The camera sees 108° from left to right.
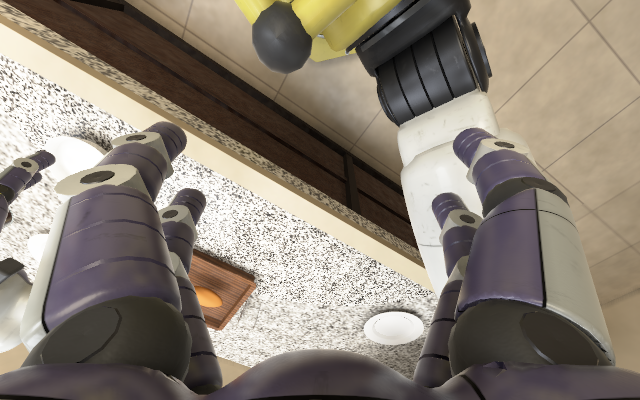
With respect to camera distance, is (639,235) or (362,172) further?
(639,235)

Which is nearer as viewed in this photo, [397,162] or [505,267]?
[505,267]

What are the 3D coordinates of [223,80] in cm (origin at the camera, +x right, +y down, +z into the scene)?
(-56.2, -69.6, 136.5)

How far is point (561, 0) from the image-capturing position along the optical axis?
117.9 centimetres

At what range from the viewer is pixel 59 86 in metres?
0.599

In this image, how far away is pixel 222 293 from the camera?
3.263 ft

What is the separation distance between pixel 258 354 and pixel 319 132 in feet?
4.468

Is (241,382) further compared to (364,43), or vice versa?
(364,43)

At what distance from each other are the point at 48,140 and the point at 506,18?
1.971 meters

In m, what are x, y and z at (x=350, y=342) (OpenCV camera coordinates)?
(0.150, 0.699, 1.148)

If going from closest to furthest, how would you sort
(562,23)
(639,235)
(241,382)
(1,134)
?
(241,382)
(1,134)
(562,23)
(639,235)

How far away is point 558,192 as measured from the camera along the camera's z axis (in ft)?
0.320

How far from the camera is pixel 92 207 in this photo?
81mm

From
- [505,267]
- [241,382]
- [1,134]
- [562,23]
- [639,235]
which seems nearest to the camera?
[241,382]

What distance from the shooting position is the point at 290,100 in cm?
149.5

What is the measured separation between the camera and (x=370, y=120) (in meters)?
1.532

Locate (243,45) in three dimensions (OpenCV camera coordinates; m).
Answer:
(-0.443, -0.894, 1.355)

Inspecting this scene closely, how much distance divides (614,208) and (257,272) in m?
2.612

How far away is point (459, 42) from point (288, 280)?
0.885m

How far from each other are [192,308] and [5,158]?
3.597 ft

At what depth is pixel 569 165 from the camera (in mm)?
1612

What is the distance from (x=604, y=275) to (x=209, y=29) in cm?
368.1

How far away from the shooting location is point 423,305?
97.0 cm
